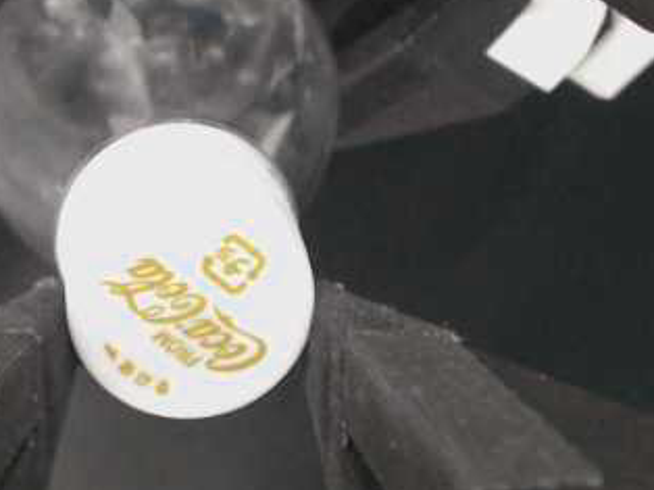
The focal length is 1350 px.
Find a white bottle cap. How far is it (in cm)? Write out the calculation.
Pixel: (182, 272)
Endpoints: (147, 128), (218, 413)
Size in the image = √((218 - 147)² + (413 - 128)²) = 294 px
True size ≈ 3.5 cm
Depth = focal length × true size / size in the image = 1350 × 3.5 / 294 = 16.1 cm
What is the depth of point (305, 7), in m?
0.22
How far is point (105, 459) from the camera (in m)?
0.39
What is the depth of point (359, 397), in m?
0.13
